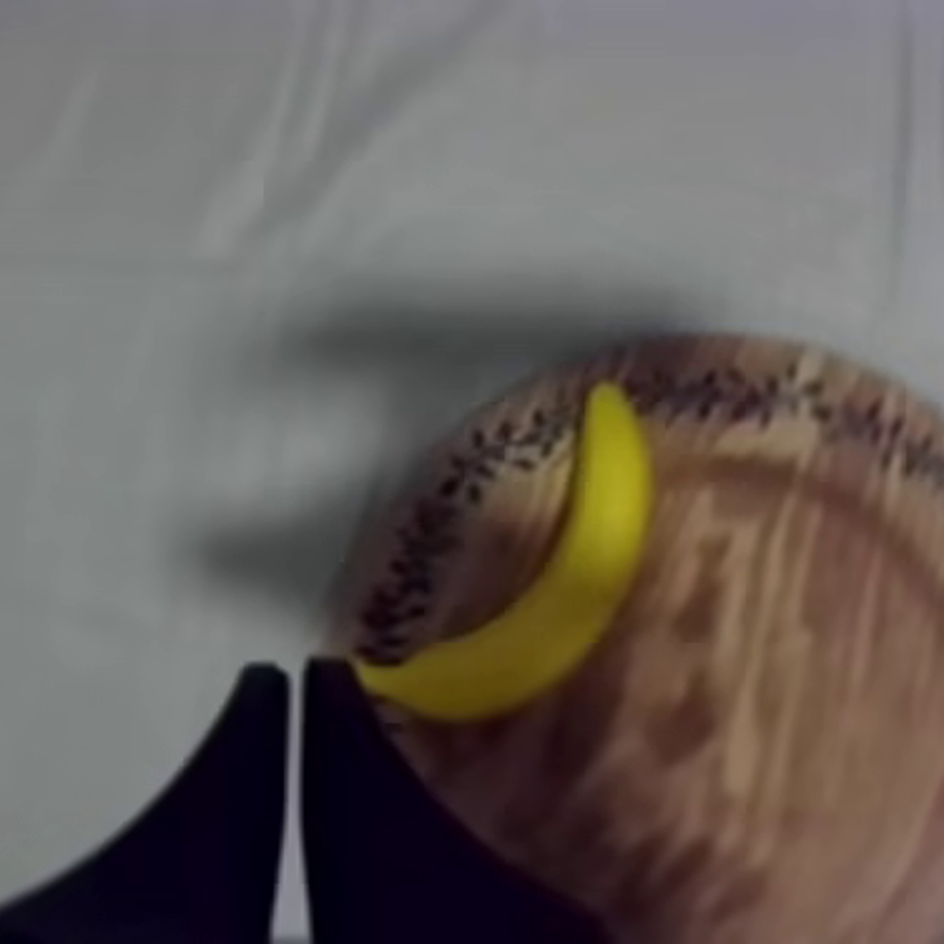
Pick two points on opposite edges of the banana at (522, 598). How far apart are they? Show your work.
Actual size ≈ 12.7 cm
Opposite edges: (421, 716), (650, 452)
Apparent size = √((650 − 421)² + (716 − 452)²) = 349 px
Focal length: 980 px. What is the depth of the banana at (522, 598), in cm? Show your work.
Depth = focal length × actual size ÷ apparent size = 980 × 12.7 ÷ 349 = 35.7 cm
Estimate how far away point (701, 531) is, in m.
0.352
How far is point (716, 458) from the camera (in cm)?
35.0
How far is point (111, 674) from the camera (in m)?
0.424
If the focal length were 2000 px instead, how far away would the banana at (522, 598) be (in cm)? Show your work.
Depth = focal length × actual size ÷ apparent size = 2000 × 12.7 ÷ 349 = 72.8 cm
